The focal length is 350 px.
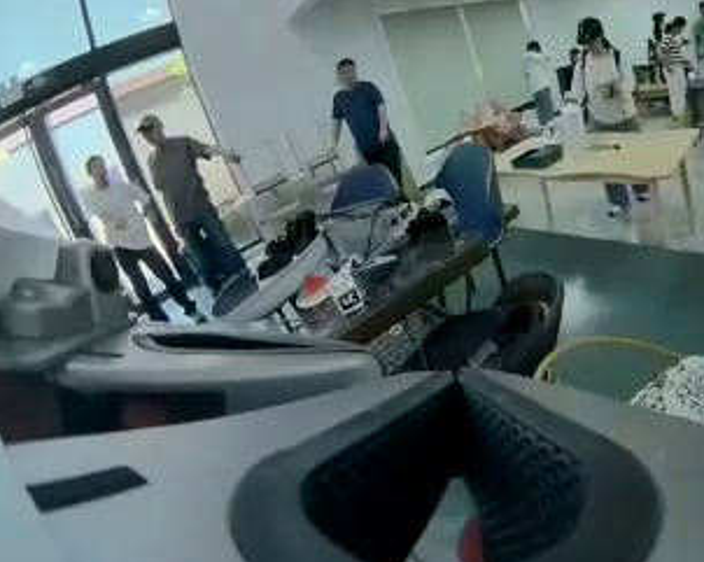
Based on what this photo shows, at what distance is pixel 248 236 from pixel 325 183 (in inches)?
40.88

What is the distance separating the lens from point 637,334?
1.082 meters

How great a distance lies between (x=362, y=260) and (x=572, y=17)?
6.120 meters

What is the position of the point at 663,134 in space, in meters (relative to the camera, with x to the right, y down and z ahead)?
(1.851, -0.830, 1.436)

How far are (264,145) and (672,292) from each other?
390.2 cm

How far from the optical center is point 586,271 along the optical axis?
1.519 m

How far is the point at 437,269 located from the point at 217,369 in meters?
0.937

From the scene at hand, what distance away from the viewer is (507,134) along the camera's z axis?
13.378ft

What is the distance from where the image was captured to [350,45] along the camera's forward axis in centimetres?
368.2

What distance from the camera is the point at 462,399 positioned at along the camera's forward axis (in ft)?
0.333

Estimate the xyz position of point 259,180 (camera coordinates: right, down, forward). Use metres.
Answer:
(-1.054, -1.070, 3.912)

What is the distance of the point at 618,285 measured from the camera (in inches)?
51.88

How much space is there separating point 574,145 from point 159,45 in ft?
13.650

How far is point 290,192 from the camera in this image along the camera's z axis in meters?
3.960

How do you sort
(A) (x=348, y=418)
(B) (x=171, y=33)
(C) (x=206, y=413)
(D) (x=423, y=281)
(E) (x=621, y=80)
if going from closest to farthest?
(A) (x=348, y=418) → (C) (x=206, y=413) → (D) (x=423, y=281) → (E) (x=621, y=80) → (B) (x=171, y=33)

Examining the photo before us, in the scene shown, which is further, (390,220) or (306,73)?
(306,73)

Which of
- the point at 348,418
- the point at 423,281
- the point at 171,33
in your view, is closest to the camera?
the point at 348,418

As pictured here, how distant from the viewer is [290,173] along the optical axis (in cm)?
398.5

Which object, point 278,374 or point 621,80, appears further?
point 621,80

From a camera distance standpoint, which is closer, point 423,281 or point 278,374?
point 278,374

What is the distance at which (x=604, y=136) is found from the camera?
5.921ft

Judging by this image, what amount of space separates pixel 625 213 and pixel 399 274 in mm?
2267

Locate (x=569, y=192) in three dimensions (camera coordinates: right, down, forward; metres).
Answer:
(2.046, -0.791, 2.818)
